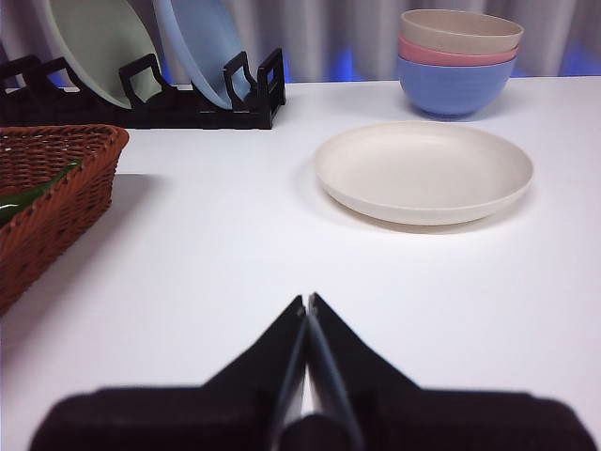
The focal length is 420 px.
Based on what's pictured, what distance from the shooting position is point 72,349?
0.27 metres

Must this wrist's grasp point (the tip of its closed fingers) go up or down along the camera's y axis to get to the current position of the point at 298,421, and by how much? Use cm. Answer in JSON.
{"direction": "down", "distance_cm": 2.5}

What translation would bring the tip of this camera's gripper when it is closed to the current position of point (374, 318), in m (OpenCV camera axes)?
(0.043, 0.035, 0.143)

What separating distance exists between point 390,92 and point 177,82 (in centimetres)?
37.7

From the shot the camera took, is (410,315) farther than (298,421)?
Yes

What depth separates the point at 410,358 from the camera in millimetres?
249

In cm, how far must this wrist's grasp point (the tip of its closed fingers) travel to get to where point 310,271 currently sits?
18.6

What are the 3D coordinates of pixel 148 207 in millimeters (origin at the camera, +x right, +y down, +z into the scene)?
(-154, -17, 410)

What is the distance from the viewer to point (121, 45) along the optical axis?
24.31 inches

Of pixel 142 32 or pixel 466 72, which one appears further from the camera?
pixel 142 32

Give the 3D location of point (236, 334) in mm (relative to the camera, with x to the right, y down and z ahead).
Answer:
(-46, 70, 269)

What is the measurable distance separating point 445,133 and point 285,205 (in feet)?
0.68

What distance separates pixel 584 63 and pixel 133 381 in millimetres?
803

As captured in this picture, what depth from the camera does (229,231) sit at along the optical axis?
0.37 metres

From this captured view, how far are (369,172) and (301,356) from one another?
13.80 inches

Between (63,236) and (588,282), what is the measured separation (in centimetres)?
39.3

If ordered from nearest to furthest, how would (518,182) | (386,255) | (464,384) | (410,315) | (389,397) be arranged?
(389,397) < (464,384) < (410,315) < (386,255) < (518,182)

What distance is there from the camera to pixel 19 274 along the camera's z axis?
11.51 inches

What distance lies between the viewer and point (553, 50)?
0.69m

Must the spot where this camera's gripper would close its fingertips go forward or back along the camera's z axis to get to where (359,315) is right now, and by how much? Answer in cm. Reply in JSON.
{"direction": "forward", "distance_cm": 14.5}

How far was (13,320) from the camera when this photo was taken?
0.942 ft

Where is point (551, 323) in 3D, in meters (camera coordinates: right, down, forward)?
(0.152, 0.062, 0.266)

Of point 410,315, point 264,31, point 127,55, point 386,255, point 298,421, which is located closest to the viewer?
point 298,421

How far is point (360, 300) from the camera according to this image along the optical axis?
0.29 metres

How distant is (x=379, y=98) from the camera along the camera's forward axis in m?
0.67

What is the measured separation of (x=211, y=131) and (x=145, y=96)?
131 mm

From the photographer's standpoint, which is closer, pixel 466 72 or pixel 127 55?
pixel 466 72
